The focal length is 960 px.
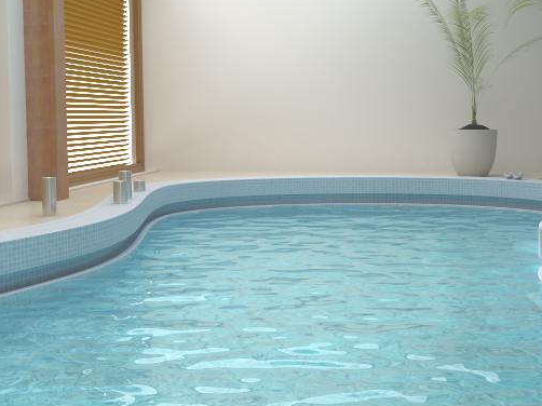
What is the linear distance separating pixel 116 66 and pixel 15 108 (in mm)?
4681

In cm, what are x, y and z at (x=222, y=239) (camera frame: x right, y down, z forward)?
(-42, 32, 859)

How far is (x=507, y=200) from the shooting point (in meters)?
11.1

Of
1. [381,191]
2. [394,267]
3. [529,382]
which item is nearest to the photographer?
[529,382]

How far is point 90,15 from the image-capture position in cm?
1289

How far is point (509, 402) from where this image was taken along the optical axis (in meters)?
3.61

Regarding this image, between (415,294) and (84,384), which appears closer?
(84,384)

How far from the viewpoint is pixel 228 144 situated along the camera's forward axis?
14.4 meters

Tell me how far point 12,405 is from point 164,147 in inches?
431

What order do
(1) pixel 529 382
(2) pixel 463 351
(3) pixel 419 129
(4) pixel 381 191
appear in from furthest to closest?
(3) pixel 419 129, (4) pixel 381 191, (2) pixel 463 351, (1) pixel 529 382

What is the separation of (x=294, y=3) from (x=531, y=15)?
3.47 m

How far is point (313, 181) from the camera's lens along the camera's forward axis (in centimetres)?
1177

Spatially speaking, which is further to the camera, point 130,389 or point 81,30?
point 81,30

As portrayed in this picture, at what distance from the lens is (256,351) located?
4494 millimetres

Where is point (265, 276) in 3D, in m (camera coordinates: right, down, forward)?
(-0.04, 0.50, 6.55)

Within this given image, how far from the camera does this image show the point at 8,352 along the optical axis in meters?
4.58

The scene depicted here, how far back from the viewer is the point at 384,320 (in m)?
5.11

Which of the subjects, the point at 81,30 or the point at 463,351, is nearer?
the point at 463,351

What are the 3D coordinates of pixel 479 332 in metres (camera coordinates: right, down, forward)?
(1.06, 0.66, 4.79)

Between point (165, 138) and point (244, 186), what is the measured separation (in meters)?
3.35

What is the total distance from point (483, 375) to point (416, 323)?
3.41ft

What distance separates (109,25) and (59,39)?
13.3ft

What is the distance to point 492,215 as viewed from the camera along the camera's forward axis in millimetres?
10334
